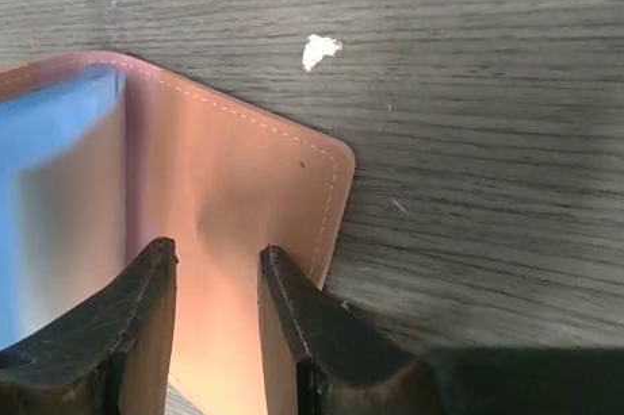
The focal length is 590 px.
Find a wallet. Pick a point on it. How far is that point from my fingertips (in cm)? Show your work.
Where the fingertips would meet: at (215, 257), depth ~ 14.9 cm
Wallet: at (234, 179), depth ~ 15.3 cm
Forward = object depth - fingertip depth = 15.3 - 14.9 = 0.4 cm
Right of the fingertips ~ 0.5 cm
Down from the fingertips ~ -2.0 cm
Straight-line distance = sqrt(forward**2 + right**2 + down**2) = sqrt(0.4**2 + 0.5**2 + (-2.0)**2) = 2.1 cm
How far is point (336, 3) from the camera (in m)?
0.119
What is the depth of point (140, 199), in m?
0.182
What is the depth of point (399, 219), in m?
0.128
